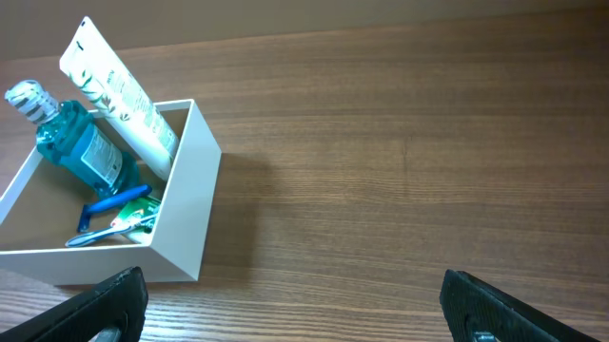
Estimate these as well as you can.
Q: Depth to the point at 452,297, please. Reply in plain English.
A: From the viewpoint of this photo, the point at 452,297 is 9.2 cm away.
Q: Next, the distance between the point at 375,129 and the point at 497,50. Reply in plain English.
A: The distance from the point at 375,129 to the point at 497,50 is 27.0 cm.
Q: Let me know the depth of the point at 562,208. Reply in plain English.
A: From the lens, the point at 562,208 is about 33.8 cm away.
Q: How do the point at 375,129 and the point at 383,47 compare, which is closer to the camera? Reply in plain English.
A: Between the point at 375,129 and the point at 383,47, the one more in the foreground is the point at 375,129.
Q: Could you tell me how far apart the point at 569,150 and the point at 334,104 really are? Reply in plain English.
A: The actual distance between the point at 569,150 and the point at 334,104 is close to 30.9 cm.
